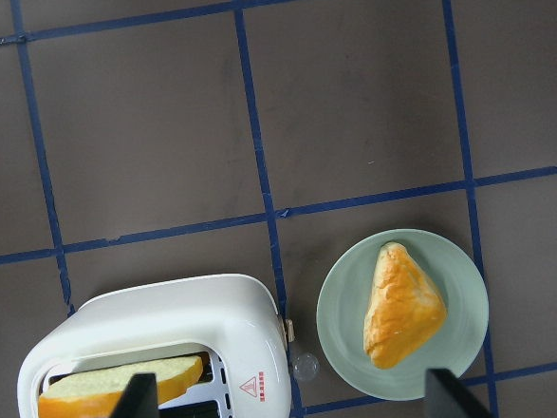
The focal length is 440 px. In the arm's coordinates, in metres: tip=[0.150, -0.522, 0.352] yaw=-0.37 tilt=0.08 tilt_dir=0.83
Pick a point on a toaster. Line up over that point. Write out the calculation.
Toaster: at (220, 317)
Where the gripper would land: (258, 264)
Gap right in the image ≈ -0.036 m
Gap up in the image ≈ -0.025 m
Image right, in the arm's axes = (cos(yaw), sin(yaw)) = (cos(-0.37), sin(-0.37)) = (0.932, -0.362)
Image up, in the arm's axes = (-sin(yaw), cos(yaw)) = (0.362, 0.932)
Move = gap right × image right + gap up × image up = -0.036 × (0.932, -0.362) + (-0.025) × (0.362, 0.932) = (-0.043, -0.010) m
Target = tip + move = (0.150, -0.522) + (-0.043, -0.010) = (0.107, -0.532) m
Length of the move = √((-0.043)² + (-0.010)²) = 0.044 m
Lined up before moving (within 0.02 m)? 0.044 ≥ 0.02, so no
